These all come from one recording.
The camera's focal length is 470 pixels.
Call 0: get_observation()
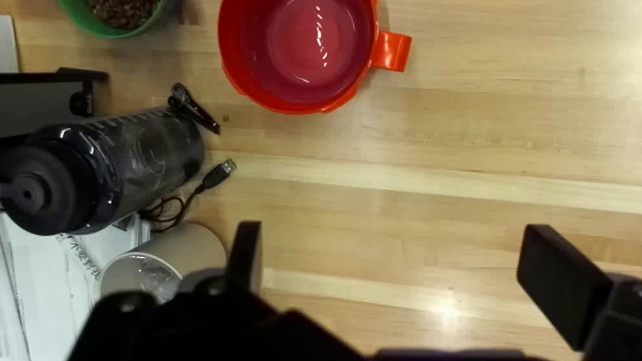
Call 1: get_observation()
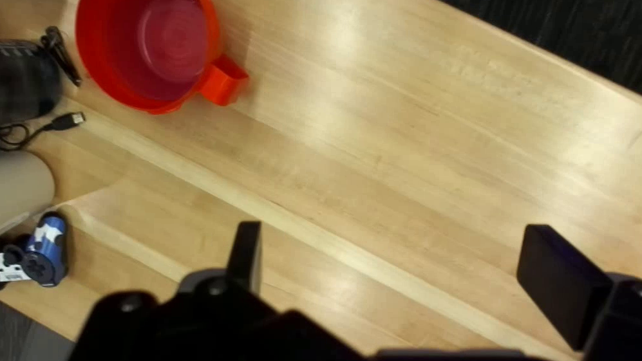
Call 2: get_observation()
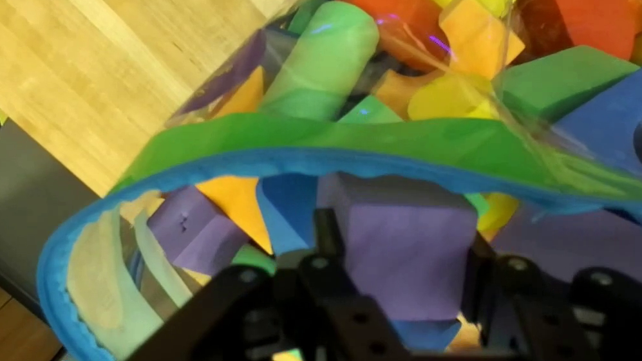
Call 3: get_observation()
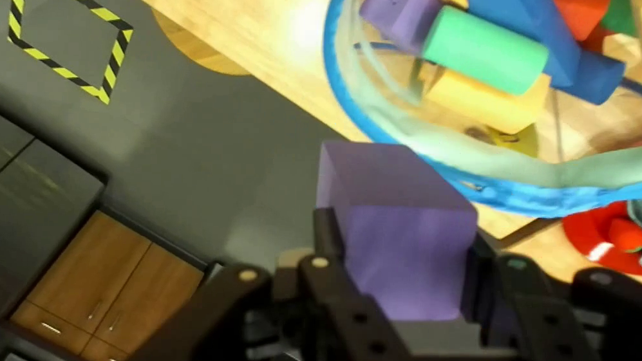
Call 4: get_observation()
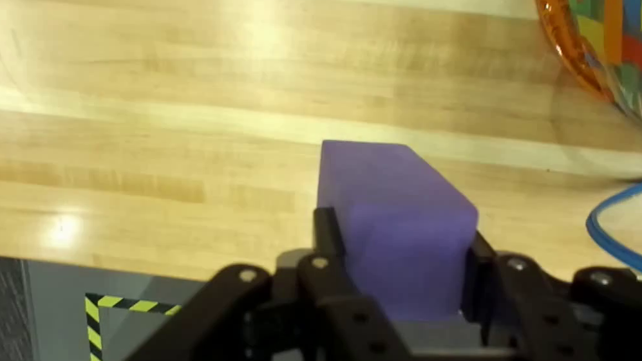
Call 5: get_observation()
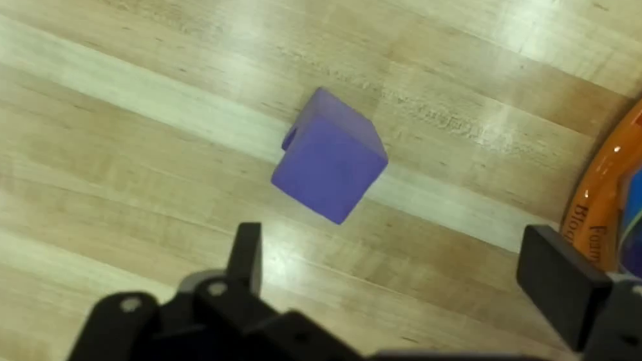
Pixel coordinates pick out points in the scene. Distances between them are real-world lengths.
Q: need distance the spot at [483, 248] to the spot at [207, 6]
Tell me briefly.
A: Roughly 0.216 meters in a straight line.
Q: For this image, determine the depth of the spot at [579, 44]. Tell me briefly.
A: 0.256 meters or so.
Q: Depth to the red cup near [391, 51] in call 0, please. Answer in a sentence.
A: I'd estimate 0.395 meters.
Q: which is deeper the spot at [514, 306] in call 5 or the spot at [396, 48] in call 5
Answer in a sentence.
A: The spot at [514, 306] in call 5 sits farther back.
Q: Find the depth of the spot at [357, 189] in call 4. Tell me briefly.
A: Somewhere near 0.149 meters.
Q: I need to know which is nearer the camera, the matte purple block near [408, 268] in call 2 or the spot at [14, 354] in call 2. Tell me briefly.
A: the matte purple block near [408, 268] in call 2
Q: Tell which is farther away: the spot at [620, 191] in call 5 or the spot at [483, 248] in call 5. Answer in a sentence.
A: The spot at [483, 248] in call 5 is further away.
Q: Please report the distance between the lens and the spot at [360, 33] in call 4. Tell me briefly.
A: Roughly 0.422 meters from the viewpoint.
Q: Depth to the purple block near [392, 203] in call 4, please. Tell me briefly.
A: Around 0.139 meters.
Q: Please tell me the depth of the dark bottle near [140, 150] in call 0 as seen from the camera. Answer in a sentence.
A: The depth is 0.403 meters.
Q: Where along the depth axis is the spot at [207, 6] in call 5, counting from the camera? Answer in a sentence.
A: I'd estimate 0.255 meters.
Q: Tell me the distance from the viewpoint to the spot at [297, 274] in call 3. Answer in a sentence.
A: The spot at [297, 274] in call 3 sits about 0.124 meters away.
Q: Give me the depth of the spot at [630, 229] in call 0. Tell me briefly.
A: Looks like 0.463 meters.
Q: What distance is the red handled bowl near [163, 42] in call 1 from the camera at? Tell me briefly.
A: Roughly 0.507 meters from the viewpoint.
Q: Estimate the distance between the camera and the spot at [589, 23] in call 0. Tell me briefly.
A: Looks like 0.430 meters.
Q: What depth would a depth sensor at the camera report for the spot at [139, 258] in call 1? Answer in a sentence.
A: The camera is 0.596 meters from the spot at [139, 258] in call 1.
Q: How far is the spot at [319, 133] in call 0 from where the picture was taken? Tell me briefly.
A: Estimated at 0.498 meters.
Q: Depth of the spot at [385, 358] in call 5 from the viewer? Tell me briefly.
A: Depth: 0.094 meters.
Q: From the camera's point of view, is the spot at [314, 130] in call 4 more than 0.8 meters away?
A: no
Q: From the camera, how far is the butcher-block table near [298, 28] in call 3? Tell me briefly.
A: About 0.593 meters from the camera.
